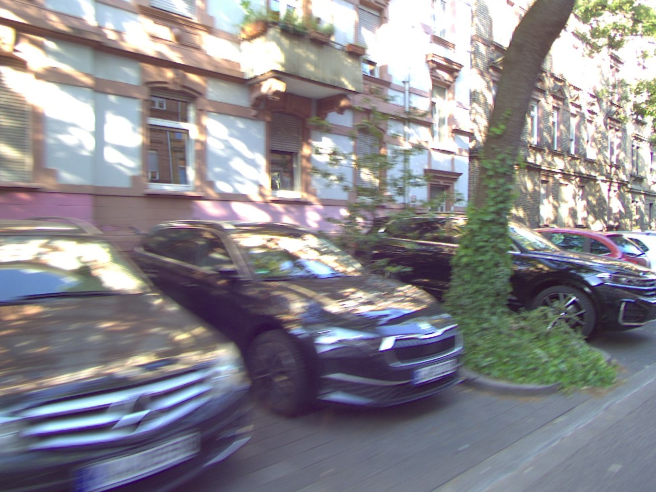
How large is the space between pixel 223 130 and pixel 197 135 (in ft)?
2.30

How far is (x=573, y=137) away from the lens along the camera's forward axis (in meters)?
27.0

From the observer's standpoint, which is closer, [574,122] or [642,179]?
[574,122]

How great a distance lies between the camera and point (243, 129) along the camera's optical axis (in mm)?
11906

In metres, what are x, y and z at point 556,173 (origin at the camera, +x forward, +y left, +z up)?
(24.72, -10.90, 3.34)

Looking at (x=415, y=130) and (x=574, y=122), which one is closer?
(x=415, y=130)

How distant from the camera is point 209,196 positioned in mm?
11251

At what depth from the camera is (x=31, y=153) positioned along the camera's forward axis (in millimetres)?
8526

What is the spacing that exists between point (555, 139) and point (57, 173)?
2345 centimetres

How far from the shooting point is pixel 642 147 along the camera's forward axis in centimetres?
3421

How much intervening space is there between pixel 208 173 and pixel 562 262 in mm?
7558

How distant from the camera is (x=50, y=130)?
28.6 ft

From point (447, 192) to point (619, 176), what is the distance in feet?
91.6

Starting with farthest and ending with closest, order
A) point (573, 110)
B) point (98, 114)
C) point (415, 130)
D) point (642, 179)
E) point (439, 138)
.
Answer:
point (642, 179) > point (573, 110) > point (439, 138) > point (415, 130) > point (98, 114)

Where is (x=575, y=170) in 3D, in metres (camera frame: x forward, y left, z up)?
(26.01, -12.40, 3.68)

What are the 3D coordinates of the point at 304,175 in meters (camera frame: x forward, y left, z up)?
(13.38, 0.65, 1.82)

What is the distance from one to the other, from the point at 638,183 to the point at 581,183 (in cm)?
867

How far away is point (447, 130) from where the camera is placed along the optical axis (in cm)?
1814

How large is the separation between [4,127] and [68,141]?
1057 millimetres

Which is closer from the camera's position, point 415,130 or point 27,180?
point 27,180

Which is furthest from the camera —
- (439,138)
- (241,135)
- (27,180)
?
(439,138)

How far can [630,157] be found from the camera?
32.2 meters

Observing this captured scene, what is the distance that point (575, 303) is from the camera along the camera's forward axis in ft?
22.9
